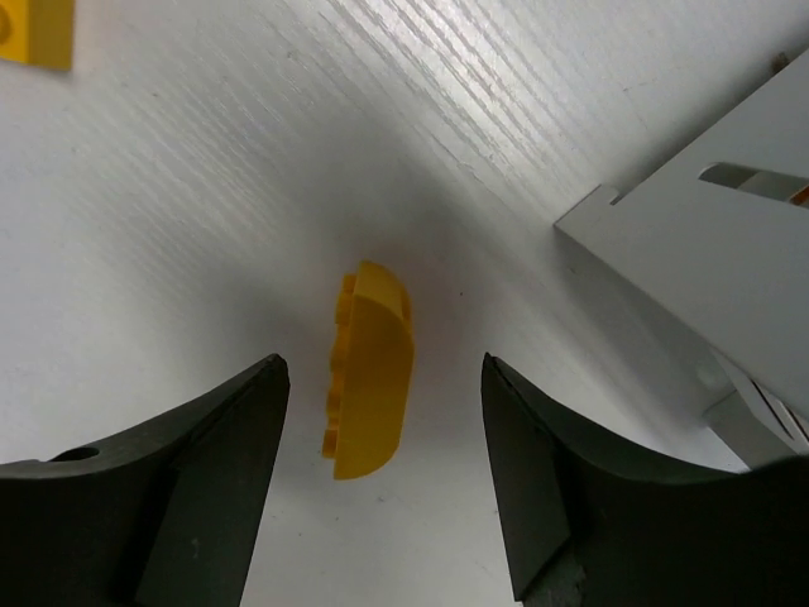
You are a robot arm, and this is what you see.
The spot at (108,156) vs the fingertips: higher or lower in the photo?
In the photo, the spot at (108,156) appears higher than the fingertips.
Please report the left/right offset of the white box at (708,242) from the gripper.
It's 2.7 in to the right.
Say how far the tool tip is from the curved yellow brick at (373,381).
0.3 in.
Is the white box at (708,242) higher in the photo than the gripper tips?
Yes.
